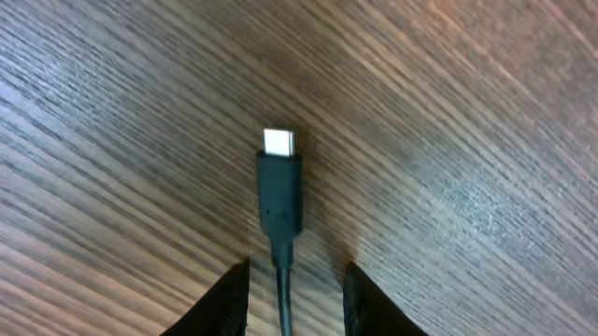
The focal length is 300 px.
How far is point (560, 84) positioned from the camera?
0.238 feet

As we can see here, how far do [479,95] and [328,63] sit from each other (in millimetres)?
38

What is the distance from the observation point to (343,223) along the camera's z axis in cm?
8.9

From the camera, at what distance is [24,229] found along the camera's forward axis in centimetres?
9.4

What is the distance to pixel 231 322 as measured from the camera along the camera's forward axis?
0.073m

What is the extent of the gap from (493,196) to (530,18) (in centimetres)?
4.5

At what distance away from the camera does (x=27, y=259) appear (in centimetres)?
9.9

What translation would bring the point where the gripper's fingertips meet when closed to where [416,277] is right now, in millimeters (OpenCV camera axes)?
(38, 0, 1)

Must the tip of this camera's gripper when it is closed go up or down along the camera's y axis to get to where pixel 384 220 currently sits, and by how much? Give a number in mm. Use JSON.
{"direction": "up", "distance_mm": 19}

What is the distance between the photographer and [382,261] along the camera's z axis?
9.4cm

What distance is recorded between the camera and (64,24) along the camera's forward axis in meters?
0.072

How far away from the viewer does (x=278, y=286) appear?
9.7 cm

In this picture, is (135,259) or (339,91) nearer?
(339,91)

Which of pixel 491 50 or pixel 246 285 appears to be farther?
pixel 246 285

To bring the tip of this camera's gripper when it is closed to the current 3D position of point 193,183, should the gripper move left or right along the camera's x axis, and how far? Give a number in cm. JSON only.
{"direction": "left", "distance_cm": 2.9}

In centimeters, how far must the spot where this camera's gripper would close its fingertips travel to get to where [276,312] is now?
1.8

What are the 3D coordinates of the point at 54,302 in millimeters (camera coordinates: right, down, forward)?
(-85, 48, 106)

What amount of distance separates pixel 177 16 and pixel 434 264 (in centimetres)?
9.9

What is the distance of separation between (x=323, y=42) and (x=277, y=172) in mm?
34

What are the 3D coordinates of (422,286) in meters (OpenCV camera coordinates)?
(0.041, 0.038, 0.097)

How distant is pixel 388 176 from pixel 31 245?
0.373 ft

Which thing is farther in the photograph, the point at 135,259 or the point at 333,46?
the point at 135,259

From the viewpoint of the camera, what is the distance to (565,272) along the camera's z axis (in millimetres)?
93

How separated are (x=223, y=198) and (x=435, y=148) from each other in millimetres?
60

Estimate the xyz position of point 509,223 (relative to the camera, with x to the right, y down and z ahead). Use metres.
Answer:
(0.062, 0.016, 0.087)
